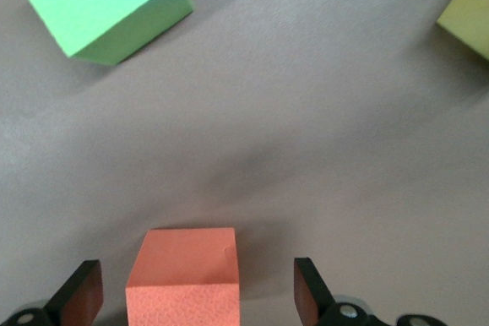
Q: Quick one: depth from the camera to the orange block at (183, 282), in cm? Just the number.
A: 16.1
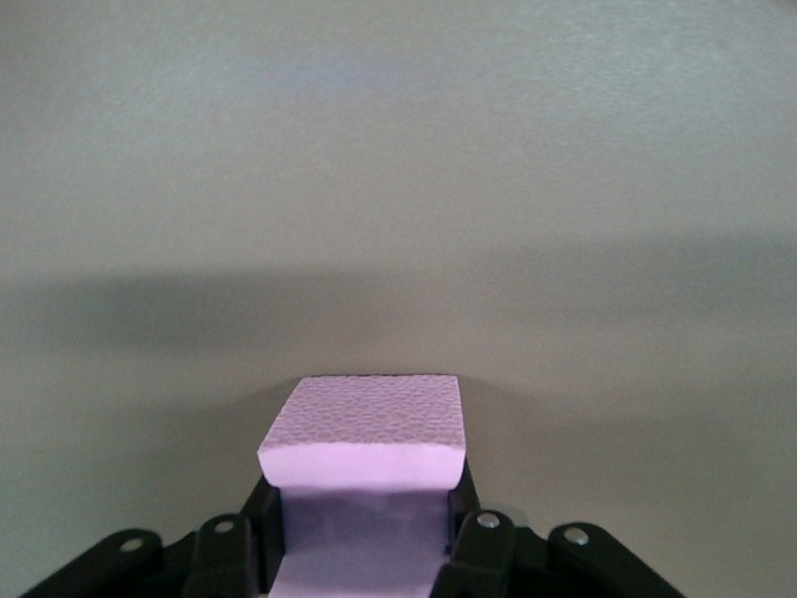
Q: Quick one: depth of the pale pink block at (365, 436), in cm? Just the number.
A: 13.1
